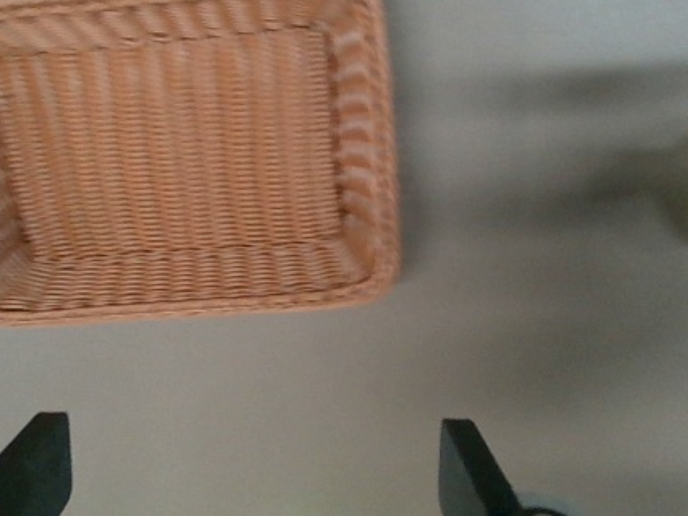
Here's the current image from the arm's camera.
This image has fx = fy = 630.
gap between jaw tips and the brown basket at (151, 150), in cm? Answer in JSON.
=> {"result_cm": 38}
